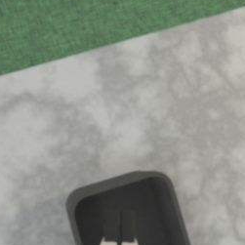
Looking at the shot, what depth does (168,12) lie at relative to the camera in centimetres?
112.7

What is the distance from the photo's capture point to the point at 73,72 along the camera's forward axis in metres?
0.300

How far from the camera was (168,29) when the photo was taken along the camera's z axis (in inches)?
12.99

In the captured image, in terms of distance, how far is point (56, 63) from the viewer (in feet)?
0.977

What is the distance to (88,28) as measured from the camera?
104.9 cm

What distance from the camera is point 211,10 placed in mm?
1168
